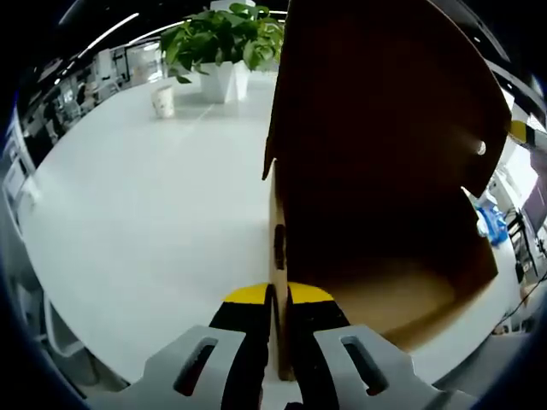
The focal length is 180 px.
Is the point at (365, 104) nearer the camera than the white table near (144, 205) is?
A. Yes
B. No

A.

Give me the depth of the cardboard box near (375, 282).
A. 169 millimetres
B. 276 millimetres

A.

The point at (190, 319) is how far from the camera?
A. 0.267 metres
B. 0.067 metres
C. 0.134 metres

C.

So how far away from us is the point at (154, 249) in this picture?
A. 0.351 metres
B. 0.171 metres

B.

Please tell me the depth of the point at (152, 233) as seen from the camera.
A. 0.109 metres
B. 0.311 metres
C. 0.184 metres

C.

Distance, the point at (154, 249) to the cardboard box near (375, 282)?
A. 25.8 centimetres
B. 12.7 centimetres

A.

